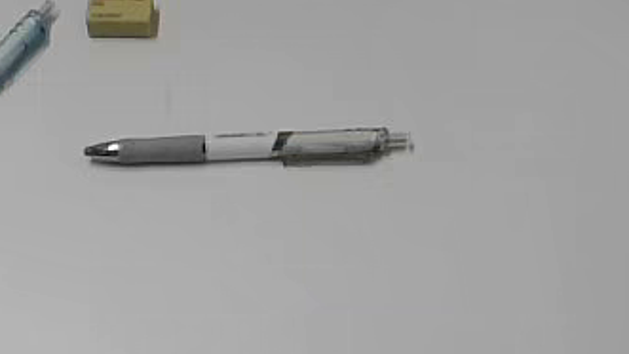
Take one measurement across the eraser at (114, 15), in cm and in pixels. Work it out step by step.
Physical size: about 3.4 cm
Endpoints: (88, 15), (158, 15)
Size in pixels = 158 - 88 = 70 px
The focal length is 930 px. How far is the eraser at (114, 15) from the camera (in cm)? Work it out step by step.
Distance from the camera = focal length * physical size / size in pixels = 930 * 3.4 / 70 = 45.2 cm
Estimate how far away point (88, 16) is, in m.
0.454
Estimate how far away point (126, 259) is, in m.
0.389
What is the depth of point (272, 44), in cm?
45.6
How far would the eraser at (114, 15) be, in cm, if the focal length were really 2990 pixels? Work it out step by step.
Distance from the camera = focal length * physical size / size in pixels = 2990 * 3.4 / 70 = 145.2 cm
